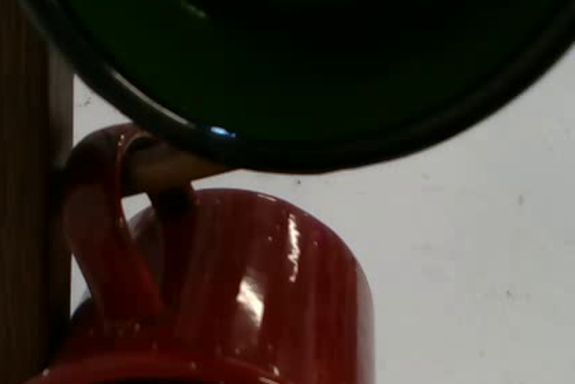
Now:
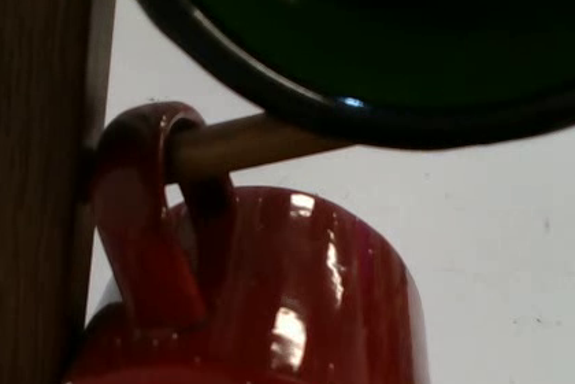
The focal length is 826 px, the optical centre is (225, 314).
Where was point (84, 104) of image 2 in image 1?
[49, 134]
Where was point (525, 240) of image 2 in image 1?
[499, 218]
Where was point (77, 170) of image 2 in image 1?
[47, 188]
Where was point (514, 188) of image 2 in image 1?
[490, 168]
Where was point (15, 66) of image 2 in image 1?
out of view
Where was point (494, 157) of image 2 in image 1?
[473, 138]
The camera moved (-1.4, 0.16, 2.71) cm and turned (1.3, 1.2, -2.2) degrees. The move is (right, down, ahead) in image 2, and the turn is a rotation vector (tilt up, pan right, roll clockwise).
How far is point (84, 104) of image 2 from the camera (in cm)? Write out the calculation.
Match in image 1: (49, 134)
Lens distortion: small
Without the rotation = (49, 134) rotated by (-1.3, -1.2, 2.2) degrees = (38, 146)
Parallax in x = 38 − 84 = -46 px
Pixels from centre = 38 − 225 = -187 px
Depth = (focal length × move right − pixels from centre × move ahead) / parallax = (826 × (-1.4) − (-187) × 2.71) / (-46) = (-1156.4 − (-506.77)) / (-46) = -649.63 / (-46) = 14.1 cm
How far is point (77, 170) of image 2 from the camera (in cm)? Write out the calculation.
Match in image 1: (47, 188)
Lens distortion: small
Without the rotation = (47, 188) rotated by (-1.3, -1.2, 2.2) degrees = (34, 199)
Parallax in x = 34 − 77 = -43 px
Pixels from centre = 34 − 225 = -191 px
Depth = (focal length × move right − pixels from centre × move ahead) / parallax = (826 × (-1.4) − (-191) × 2.71) / (-43) = (-1156.4 − (-517.61)) / (-43) = -638.79 / (-43) = 14.9 cm
